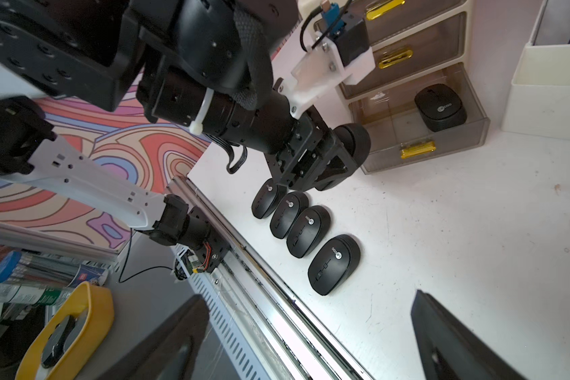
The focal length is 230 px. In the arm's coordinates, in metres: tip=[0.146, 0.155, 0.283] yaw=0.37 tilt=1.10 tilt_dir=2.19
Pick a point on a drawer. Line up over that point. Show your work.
Drawer: pixel (455, 143)
Going straight down, the gripper lands at: (402, 329)
Gap right in the image ~ 0.129 m
Gap up in the image ~ 0.231 m
Image right, in the arm's axes = (cos(yaw), sin(yaw)) = (cos(0.37), sin(0.37)) = (0.932, 0.362)
Image up, in the arm's axes = (-sin(yaw), cos(yaw)) = (-0.362, 0.932)
Move = gap right * image right + gap up * image up = 0.129 * (0.932, 0.362) + 0.231 * (-0.362, 0.932) = (0.037, 0.262) m
Goal = tip + move = (0.146, 0.155) + (0.037, 0.262) = (0.183, 0.417) m
Distance to move = sqrt(0.037**2 + 0.262**2) = 0.265 m
Lined up already (within 0.02 m)? 0.265 >= 0.02, so no
